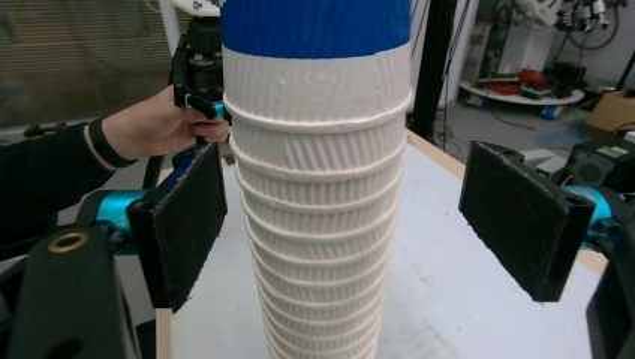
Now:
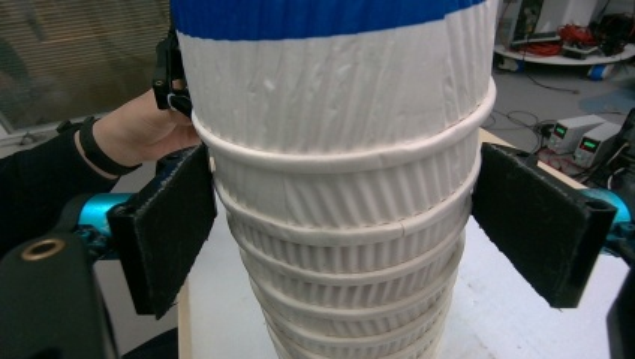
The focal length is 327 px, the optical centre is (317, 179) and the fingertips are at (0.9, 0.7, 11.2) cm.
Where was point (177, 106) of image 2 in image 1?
[193, 104]
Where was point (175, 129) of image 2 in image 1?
[178, 128]
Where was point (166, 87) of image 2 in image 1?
[184, 89]
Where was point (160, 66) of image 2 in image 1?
[178, 73]
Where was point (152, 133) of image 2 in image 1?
[159, 130]
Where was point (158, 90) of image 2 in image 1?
[177, 90]
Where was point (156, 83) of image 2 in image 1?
[176, 85]
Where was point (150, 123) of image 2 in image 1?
[159, 120]
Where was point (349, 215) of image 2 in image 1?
[322, 162]
